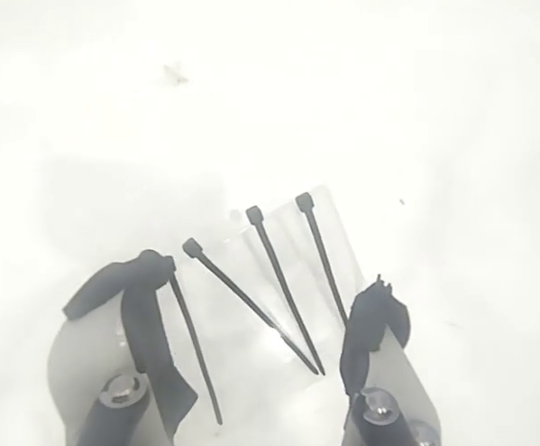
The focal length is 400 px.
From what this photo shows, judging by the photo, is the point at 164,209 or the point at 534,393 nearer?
the point at 164,209

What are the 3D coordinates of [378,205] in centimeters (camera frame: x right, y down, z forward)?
(4.8, -0.5, 18.6)

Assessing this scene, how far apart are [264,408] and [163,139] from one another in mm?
129

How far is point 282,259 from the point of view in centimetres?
18.0

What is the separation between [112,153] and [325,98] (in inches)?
3.51

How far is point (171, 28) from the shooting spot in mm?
169

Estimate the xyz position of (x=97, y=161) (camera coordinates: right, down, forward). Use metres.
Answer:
(-0.068, -0.021, 0.166)

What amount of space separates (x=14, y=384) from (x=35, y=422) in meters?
0.020

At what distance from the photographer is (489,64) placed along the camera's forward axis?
0.191m

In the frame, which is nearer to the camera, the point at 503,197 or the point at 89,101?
the point at 89,101

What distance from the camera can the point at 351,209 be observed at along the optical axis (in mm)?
184

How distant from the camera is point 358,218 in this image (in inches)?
7.28

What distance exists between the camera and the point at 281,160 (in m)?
0.178

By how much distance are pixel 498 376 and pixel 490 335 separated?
0.083 feet

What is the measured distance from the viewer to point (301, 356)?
0.183 metres

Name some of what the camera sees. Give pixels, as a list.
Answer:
- clear sheet [334,218]

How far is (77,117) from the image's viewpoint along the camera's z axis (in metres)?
0.164
